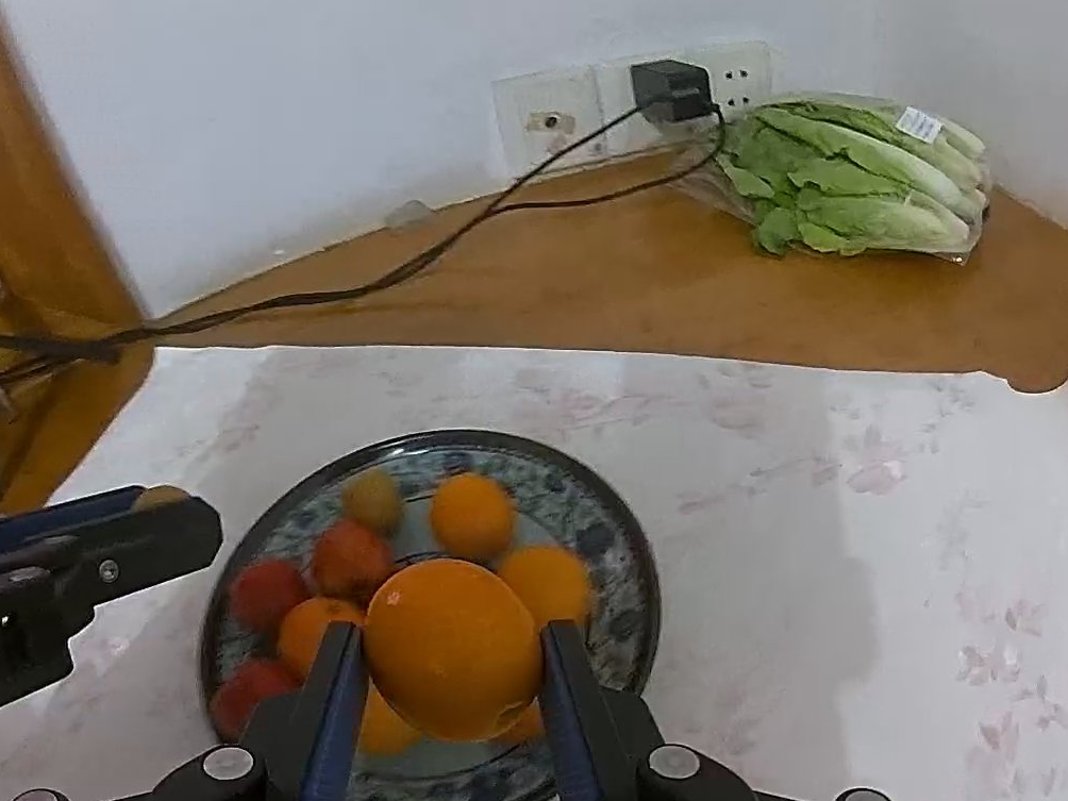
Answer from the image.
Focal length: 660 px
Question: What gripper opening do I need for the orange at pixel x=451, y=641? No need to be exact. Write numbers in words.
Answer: three centimetres

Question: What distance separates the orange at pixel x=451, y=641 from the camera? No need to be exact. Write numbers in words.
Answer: eleven centimetres

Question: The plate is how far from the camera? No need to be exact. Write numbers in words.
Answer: twenty centimetres

